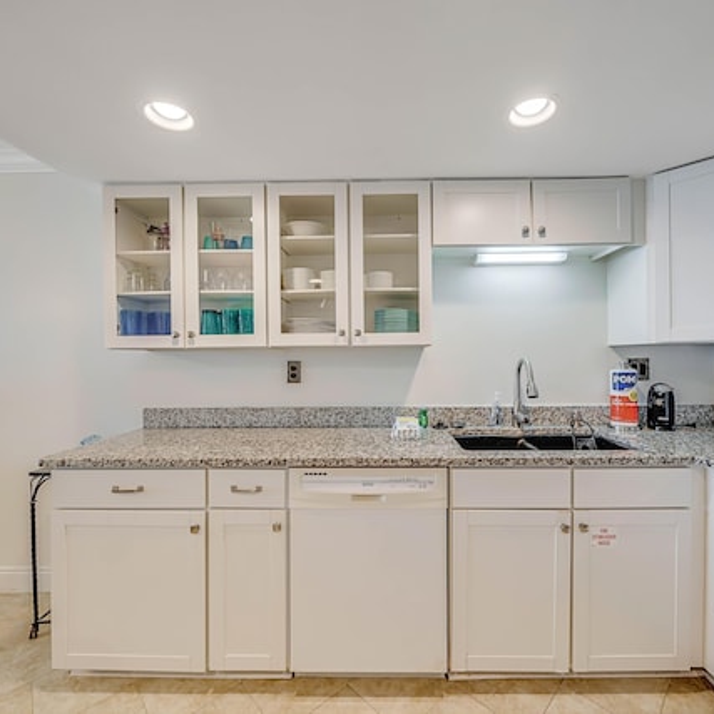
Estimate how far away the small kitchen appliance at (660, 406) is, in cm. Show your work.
Opposite edges: (661, 382), (660, 429)
True size ≈ 24.0 cm
Size in pixels = √((661 − 660)² + (429 − 382)²) = 47 px
Focal length ≈ 400 px
Distance = focal length × true size ÷ size in pixels = 400 × 24.0 ÷ 47 = 204.3 cm
